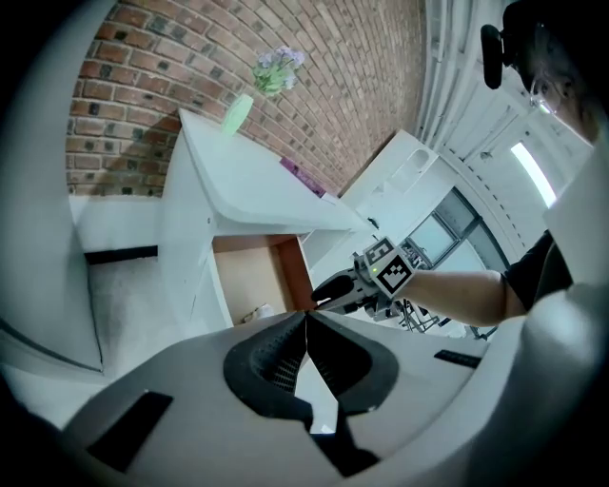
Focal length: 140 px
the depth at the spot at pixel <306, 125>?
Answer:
75.0 cm
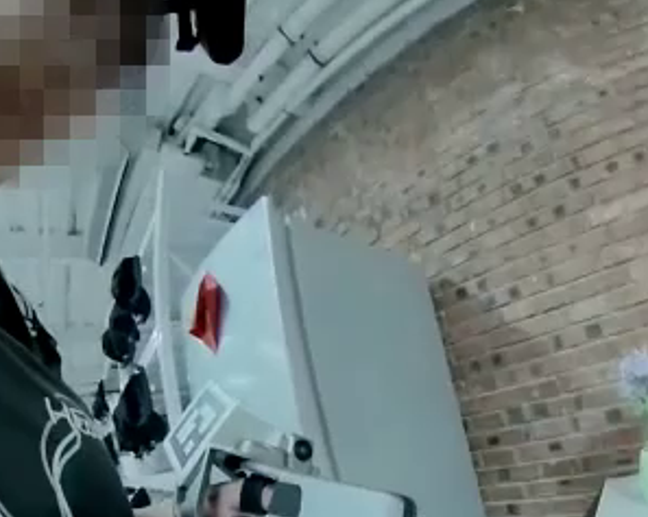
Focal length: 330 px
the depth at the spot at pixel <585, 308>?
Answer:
69.7 cm
